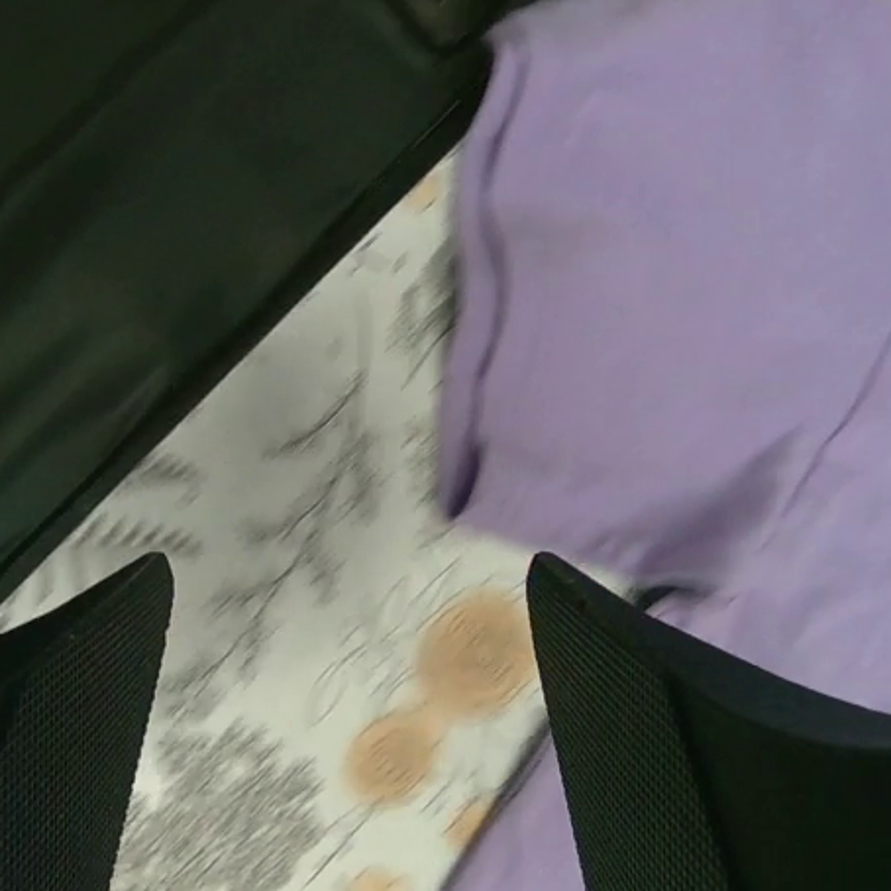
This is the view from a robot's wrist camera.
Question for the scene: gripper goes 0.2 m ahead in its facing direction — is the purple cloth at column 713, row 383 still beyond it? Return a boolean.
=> false
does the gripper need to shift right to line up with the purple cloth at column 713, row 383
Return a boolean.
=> true
